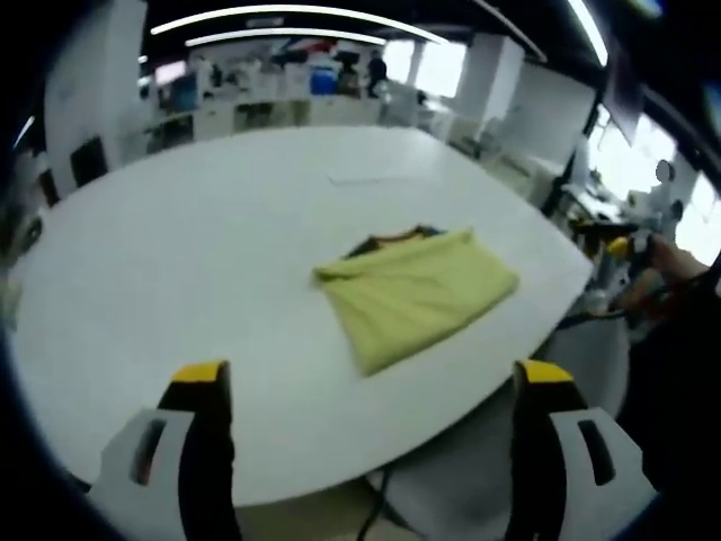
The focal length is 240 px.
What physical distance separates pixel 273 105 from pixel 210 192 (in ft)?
15.07

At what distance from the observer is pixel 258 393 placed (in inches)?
9.18

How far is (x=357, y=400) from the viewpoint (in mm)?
253

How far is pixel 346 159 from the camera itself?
2.382 ft

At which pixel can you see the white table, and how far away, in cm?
[203,248], 36.9 cm

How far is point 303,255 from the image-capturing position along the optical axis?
403 mm

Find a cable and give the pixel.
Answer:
[377, 502]

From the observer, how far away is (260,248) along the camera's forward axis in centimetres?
39.6

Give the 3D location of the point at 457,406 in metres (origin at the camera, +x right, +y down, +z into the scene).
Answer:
(0.116, 0.185, 0.260)

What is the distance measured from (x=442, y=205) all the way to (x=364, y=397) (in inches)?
20.52

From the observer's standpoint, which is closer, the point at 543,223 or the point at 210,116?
the point at 543,223

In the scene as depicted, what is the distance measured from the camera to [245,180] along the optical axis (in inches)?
21.69

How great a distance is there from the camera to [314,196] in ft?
1.77

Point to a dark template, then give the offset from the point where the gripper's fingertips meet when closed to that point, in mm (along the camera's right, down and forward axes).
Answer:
[395,239], offset (55, -101, 346)

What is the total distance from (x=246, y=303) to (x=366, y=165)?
575mm

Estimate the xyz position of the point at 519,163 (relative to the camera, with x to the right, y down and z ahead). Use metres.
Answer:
(3.013, -2.019, 3.811)

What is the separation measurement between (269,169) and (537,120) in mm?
4950

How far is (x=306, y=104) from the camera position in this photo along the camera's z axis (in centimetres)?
199.5

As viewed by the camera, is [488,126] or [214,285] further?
[488,126]

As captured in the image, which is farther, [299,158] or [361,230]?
[299,158]

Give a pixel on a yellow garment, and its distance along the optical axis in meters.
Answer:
(417,293), 0.378 meters

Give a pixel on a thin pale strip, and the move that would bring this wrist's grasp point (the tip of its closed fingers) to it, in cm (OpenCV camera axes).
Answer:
(372,178), offset (1.1, -29.6, 53.1)
